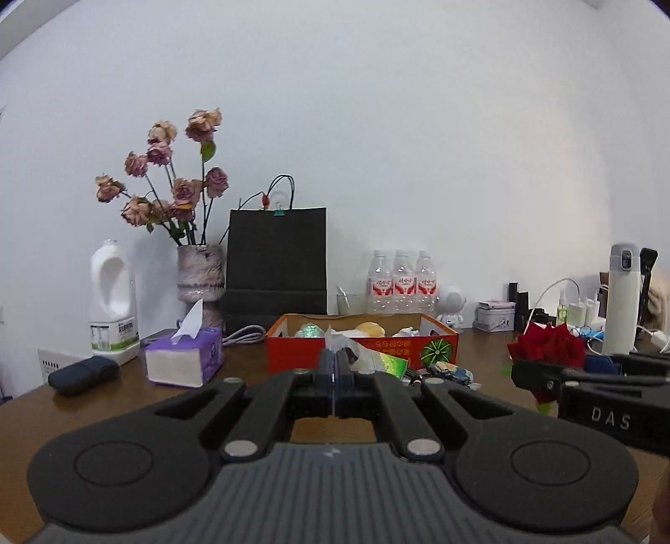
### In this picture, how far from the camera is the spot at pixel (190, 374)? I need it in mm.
Maybe 419 millimeters.

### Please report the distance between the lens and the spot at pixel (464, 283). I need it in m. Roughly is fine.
I'd estimate 0.86 meters.

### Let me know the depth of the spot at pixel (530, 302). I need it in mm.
That's 866 millimeters.

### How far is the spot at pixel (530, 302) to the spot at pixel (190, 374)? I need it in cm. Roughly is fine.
They're about 96 centimeters apart.

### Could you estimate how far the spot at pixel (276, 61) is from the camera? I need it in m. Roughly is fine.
Looks like 0.81 meters.

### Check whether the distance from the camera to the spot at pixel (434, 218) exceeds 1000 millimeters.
no

